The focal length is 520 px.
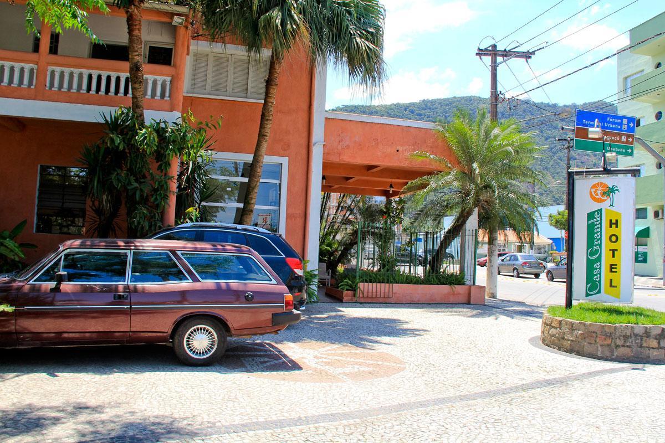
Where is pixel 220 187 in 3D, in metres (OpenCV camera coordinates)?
(-2.80, -0.86, 13.12)

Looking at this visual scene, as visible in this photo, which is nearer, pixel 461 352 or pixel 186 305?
pixel 186 305

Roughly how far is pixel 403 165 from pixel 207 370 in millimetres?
10054

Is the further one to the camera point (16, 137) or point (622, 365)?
point (16, 137)

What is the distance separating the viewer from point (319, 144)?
1355 cm

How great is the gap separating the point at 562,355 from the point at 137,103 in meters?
8.93

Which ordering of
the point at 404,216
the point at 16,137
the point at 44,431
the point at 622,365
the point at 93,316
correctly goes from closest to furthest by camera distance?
1. the point at 44,431
2. the point at 93,316
3. the point at 622,365
4. the point at 16,137
5. the point at 404,216

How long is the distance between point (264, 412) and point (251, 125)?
31.4 feet

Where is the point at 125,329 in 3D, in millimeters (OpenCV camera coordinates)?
(-2420, 1267, 6113)

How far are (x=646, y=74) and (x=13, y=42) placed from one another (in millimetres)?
32610

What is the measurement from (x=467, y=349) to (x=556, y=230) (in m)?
59.4

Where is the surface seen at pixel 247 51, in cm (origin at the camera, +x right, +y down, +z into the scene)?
(-174, -350, 1075)

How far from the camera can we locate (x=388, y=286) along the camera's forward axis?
13578 mm

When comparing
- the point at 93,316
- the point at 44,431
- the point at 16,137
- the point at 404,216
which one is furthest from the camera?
the point at 404,216

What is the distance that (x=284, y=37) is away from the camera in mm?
9875

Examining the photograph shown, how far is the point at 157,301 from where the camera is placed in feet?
20.4

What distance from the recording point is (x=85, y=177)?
12500 mm

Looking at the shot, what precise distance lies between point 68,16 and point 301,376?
6.44 metres

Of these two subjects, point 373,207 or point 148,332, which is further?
point 373,207

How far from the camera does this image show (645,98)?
32.2 m

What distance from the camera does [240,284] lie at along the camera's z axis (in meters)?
6.64

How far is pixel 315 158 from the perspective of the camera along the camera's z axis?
13539mm

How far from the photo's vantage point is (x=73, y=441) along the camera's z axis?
404cm
